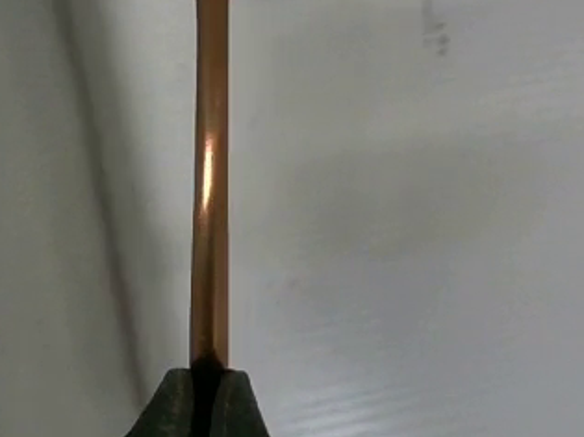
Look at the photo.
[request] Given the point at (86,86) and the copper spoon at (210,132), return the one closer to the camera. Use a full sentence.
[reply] Between the point at (86,86) and the copper spoon at (210,132), the lens is nearest to the copper spoon at (210,132).
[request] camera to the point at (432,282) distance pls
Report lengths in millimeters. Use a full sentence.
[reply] The distance between the camera and the point at (432,282) comes out to 218mm.
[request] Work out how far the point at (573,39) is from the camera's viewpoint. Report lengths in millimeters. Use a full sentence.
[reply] The point at (573,39) is at a depth of 219mm.
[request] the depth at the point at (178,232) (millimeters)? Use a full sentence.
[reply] In this image, the depth of the point at (178,232) is roughly 201mm.
